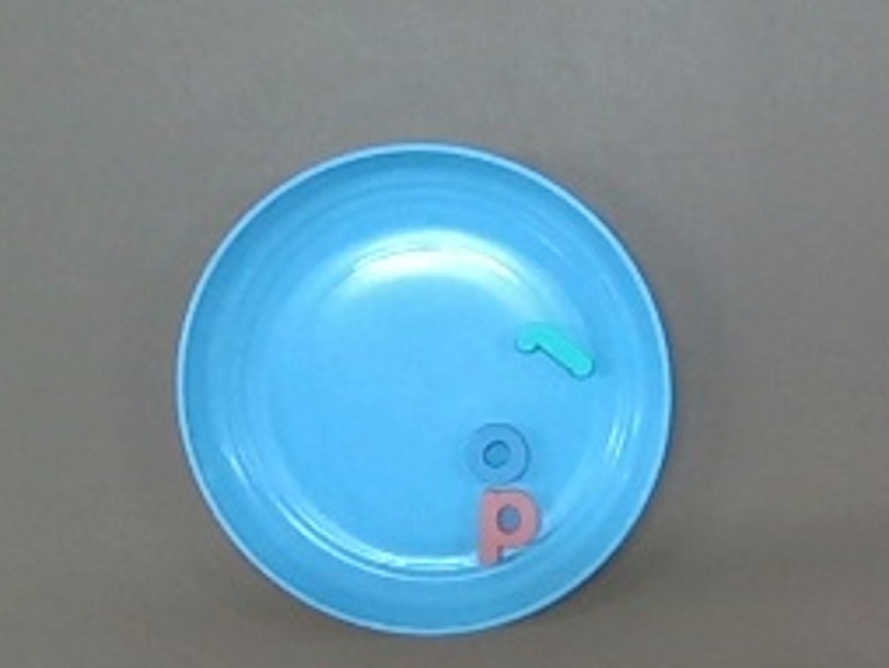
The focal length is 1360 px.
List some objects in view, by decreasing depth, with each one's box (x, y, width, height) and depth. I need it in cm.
red plastic letter: [480, 490, 59, 77], 56.9 cm
blue plate: [178, 143, 494, 490], 56.3 cm

